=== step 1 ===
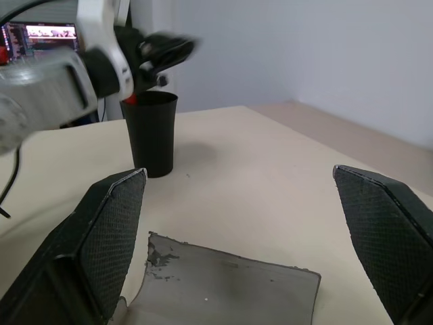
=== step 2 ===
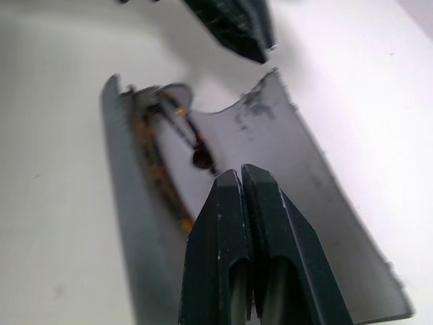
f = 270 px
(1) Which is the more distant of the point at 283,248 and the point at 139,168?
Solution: the point at 139,168
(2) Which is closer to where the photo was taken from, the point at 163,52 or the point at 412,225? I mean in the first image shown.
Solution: the point at 412,225
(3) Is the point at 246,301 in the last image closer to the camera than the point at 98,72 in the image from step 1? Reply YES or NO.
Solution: YES
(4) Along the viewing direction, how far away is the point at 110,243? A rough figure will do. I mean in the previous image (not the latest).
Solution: ~69 millimeters
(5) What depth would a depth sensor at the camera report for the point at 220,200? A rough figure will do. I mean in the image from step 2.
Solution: ~71 millimeters
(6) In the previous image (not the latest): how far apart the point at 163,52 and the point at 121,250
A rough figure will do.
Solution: ~233 millimeters
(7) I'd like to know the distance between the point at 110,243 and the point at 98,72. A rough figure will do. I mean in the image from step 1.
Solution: ~218 millimeters
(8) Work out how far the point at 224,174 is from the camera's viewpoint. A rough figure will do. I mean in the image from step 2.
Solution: ~84 millimeters
